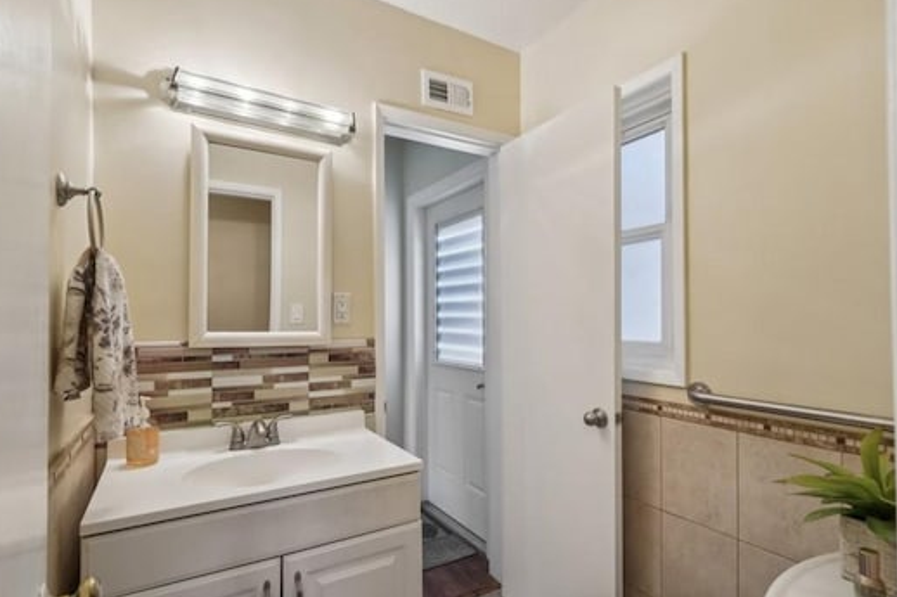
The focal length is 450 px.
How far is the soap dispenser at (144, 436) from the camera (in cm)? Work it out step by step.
Endpoints: (142, 397), (142, 467)
Actual size ≈ 20.2 cm
Size in the image = 467 − 397 = 70 px
Depth = focal length × actual size ÷ size in the image = 450 × 20.2 ÷ 70 = 129.9 cm
